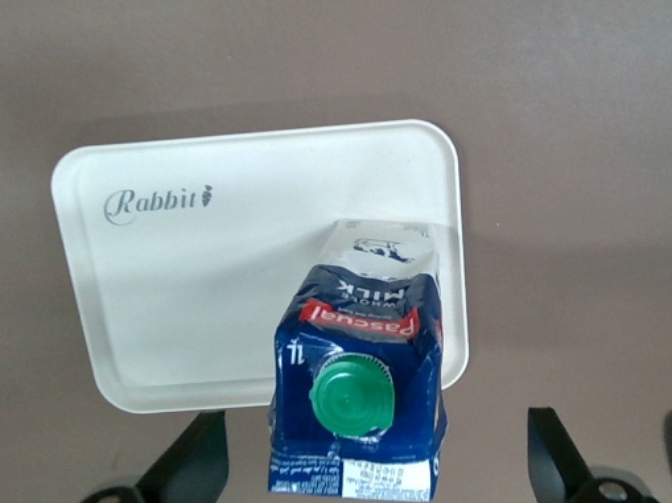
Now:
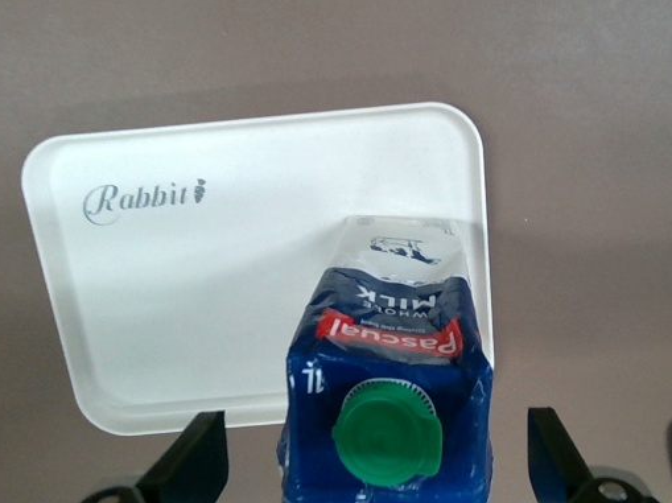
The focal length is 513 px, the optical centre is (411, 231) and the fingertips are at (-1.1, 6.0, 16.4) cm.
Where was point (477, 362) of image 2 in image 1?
[427, 341]
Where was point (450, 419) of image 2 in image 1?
[403, 385]
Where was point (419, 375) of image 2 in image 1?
[380, 351]
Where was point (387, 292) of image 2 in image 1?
[364, 286]
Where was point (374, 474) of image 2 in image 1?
[342, 428]
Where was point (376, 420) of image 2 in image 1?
[344, 385]
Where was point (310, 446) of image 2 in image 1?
[293, 406]
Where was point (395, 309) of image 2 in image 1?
[369, 300]
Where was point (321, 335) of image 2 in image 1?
[303, 319]
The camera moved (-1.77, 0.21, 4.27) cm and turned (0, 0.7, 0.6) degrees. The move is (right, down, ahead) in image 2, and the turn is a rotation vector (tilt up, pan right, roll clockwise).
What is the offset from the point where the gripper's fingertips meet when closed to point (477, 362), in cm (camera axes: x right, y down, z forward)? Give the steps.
In image 1: (427, 341)
Lens distortion: small
Without the rotation = (427, 341) rotated by (0, -0.7, -0.6) degrees = (422, 341)
Disparity in x = 422 - 477 = -55 px
Pixels from centre = 422 - 411 = 11 px
Depth = (focal length · move right - pixels from centre · move ahead) / disparity = (513 · (-1.77) - 11 · 4.27) / (-55) = (-908.01 - 46.97) / (-55) = -954.98 / (-55) = 17.4 cm
Right of the camera = (x - centre x) · depth / focal length = (477 - 411) · 17.4 / 513 = 2.2 cm
Down from the camera = (y - centre y) · depth / focal length = (362 - 231) · 17.4 / 513 = 4.4 cm
From the fingertips = (right, down, depth) - fingertips = (2.2, 4.4, 17.4) - (-1.1, 6.0, 16.4) = (3.3, -1.6, 1.0) cm
Between the fingers? maybe
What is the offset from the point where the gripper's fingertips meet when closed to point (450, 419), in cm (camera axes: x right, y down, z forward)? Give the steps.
In image 1: (403, 385)
Lens distortion: small
Without the rotation = (403, 385) rotated by (0, -0.7, -0.6) degrees = (398, 385)
Disparity in x = 398 - 450 = -52 px
Pixels from centre = 398 - 411 = -13 px
Depth = (focal length · move right - pixels from centre · move ahead) / disparity = (513 · (-1.77) - (-13) · 4.27) / (-52) = (-908.01 - (-55.51)) / (-52) = -852.5 / (-52) = 16.4 cm
Right of the camera = (x - centre x) · depth / focal length = (450 - 411) · 16.4 / 513 = 1.2 cm
Down from the camera = (y - centre y) · depth / focal length = (419 - 231) · 16.4 / 513 = 6.0 cm
From the fingertips = (right, down, depth) - fingertips = (1.2, 6.0, 16.4) - (-1.1, 6.0, 16.4) = (2.3, 0.0, 0.0) cm
Between the fingers? maybe
